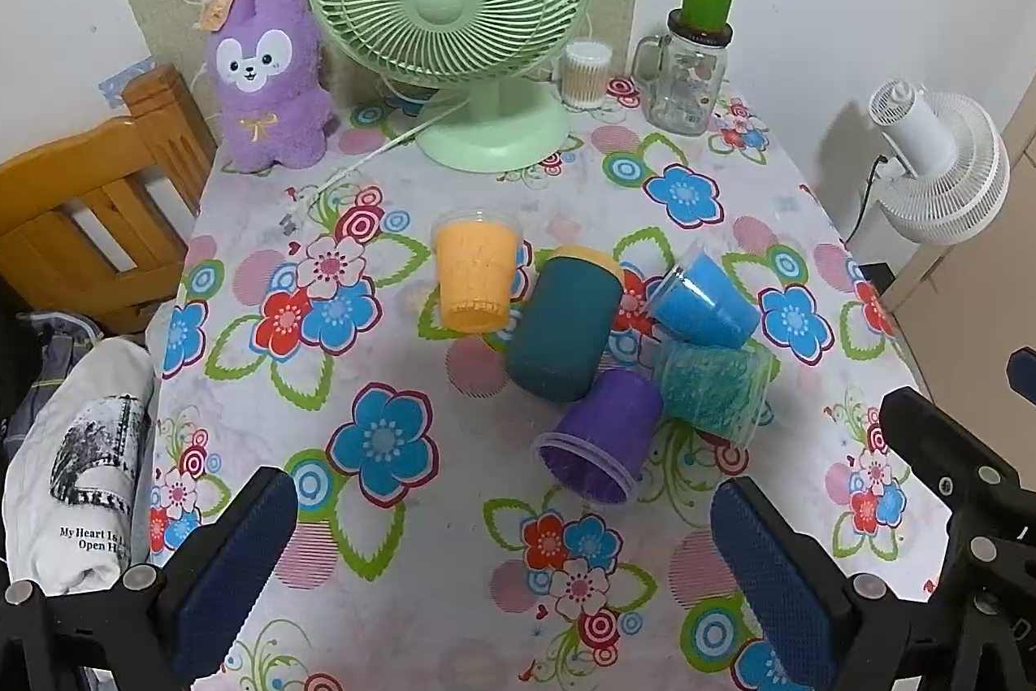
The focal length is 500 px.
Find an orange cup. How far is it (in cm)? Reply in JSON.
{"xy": [476, 275], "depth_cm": 37.5}
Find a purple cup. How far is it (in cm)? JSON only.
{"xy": [604, 435], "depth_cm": 29.8}
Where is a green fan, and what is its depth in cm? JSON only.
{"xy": [452, 6], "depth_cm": 30.5}
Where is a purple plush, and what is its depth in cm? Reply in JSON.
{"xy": [269, 76], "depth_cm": 43.4}
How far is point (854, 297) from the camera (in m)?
0.42
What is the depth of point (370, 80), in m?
0.56
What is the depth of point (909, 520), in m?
0.31
